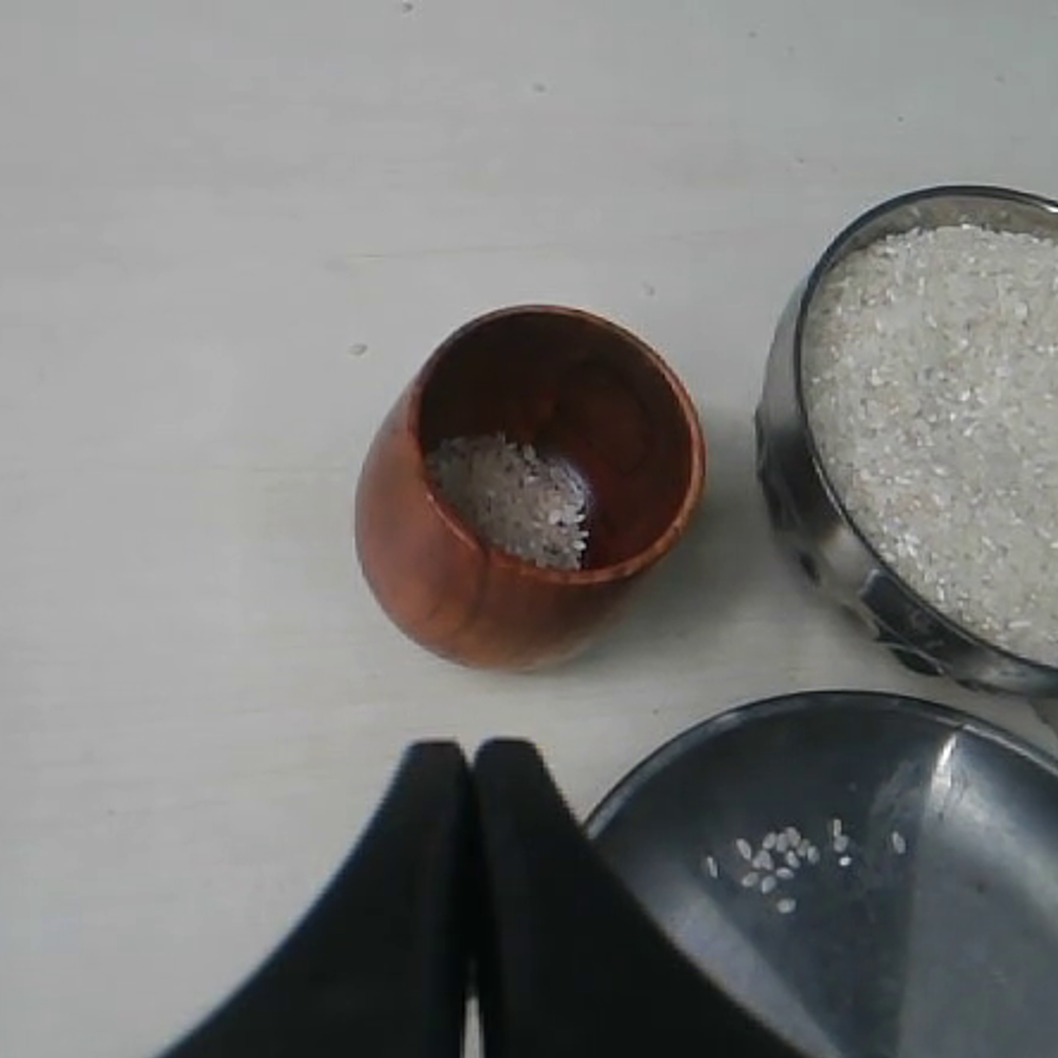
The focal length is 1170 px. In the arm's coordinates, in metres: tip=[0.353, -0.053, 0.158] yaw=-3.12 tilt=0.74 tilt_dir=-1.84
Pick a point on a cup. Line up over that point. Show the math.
Cup: at (411, 546)
Where the gripper would land: (278, 895)
Error right in the image ≈ 0.017 m
Error up in the image ≈ 0.068 m
Image right, in the arm's axes = (cos(yaw), sin(yaw)) = (cos(-3.12), sin(-3.12)) = (-1.000, -0.022)
Image up, in the arm's axes = (-sin(yaw), cos(yaw)) = (0.022, -1.000)
Move = error right * image right + error up * image up = 0.017 * (-1.000, -0.022) + 0.068 * (0.022, -1.000) = (-0.016, -0.068) m
Target = tip + move = (0.353, -0.053) + (-0.016, -0.068) = (0.337, -0.121) m
Distance to move = sqrt((-0.016)^2 + (-0.068)^2) = 0.070 m
Already lined up (within 0.02 m)? 0.070 >= 0.02, so no
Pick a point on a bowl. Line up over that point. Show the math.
Bowl: at (785, 475)
Where the gripper would land: (278, 895)
Error right in the image ≈ 0.113 m
Error up in the image ≈ 0.098 m
Image right, in the arm's axes = (cos(yaw), sin(yaw)) = (cos(-3.12), sin(-3.12)) = (-1.000, -0.022)
Image up, in the arm's axes = (-sin(yaw), cos(yaw)) = (0.022, -1.000)
Move = error right * image right + error up * image up = 0.113 * (-1.000, -0.022) + 0.098 * (0.022, -1.000) = (-0.111, -0.100) m
Target = tip + move = (0.353, -0.053) + (-0.111, -0.100) = (0.242, -0.153) m
Distance to move = sqrt((-0.111)^2 + (-0.100)^2) = 0.149 m
Already lined up (within 0.02 m)? 0.149 >= 0.02, so no
